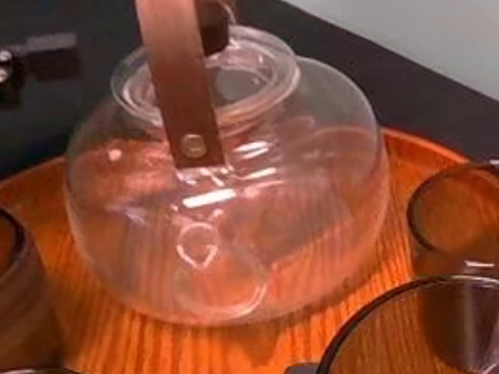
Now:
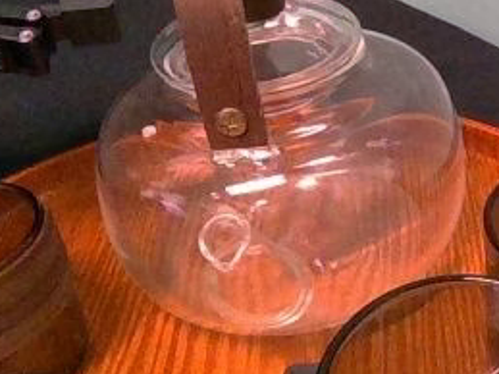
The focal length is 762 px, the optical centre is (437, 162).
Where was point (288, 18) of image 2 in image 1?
[231, 51]
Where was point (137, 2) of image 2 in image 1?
[64, 25]
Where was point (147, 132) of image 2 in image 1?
[113, 155]
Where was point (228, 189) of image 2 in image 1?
[185, 202]
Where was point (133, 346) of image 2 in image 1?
[105, 341]
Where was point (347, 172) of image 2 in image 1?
[287, 182]
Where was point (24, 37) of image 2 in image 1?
out of view
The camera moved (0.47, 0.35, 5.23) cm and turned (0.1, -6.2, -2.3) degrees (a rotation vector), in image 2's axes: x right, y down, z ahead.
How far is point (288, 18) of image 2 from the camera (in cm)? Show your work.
Match in image 1: (231, 51)
Lens distortion: small
Without the rotation = (231, 51) rotated by (-0.1, 6.2, 2.3) degrees = (322, 48)
Disparity in x = 322 - 288 = 34 px
Pixels from centre = 322 - 437 = -115 px
Depth = (focal length * move right - pixels from centre * move ahead) / disparity = (762 * 0.47 - (-115) * 5.23) / 34 = (358.14 - (-601.45)) / 34 = 959.59 / 34 = 28.2 cm
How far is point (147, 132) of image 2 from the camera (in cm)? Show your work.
Match in image 1: (113, 155)
Lens distortion: small
Without the rotation = (113, 155) rotated by (-0.1, 6.2, 2.3) degrees = (207, 146)
Disparity in x = 207 - 147 = 60 px
Pixels from centre = 207 - 437 = -230 px
Depth = (focal length * move right - pixels from centre * move ahead) / disparity = (762 * 0.47 - (-230) * 5.23) / 60 = (358.14 - (-1202.9)) / 60 = 1561.04 / 60 = 26.0 cm
